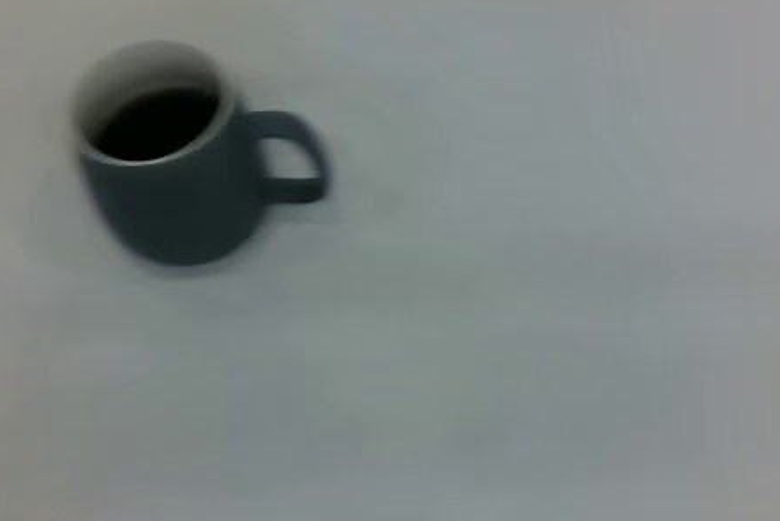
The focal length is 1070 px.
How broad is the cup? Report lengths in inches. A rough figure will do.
4 inches.

